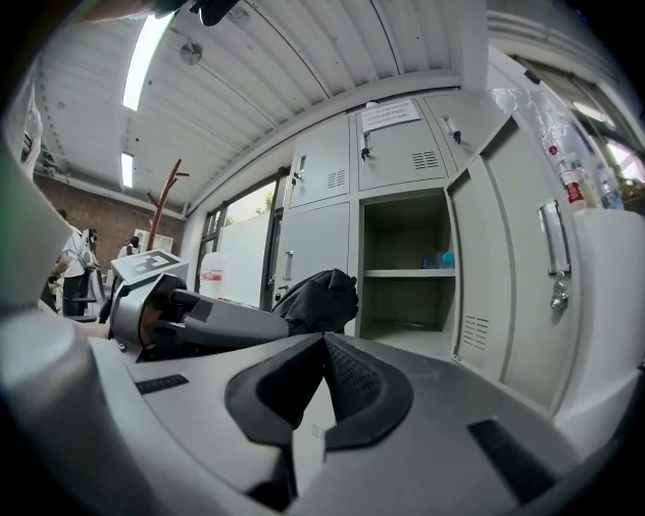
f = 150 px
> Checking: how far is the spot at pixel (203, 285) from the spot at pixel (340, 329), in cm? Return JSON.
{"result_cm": 161}
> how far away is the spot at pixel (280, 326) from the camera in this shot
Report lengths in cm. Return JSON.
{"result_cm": 12}
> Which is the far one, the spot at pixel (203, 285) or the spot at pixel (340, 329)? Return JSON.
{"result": "spot at pixel (203, 285)"}
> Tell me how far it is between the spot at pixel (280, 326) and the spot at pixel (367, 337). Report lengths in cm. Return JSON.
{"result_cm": 43}
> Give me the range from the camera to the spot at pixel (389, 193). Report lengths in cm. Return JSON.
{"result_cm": 40}
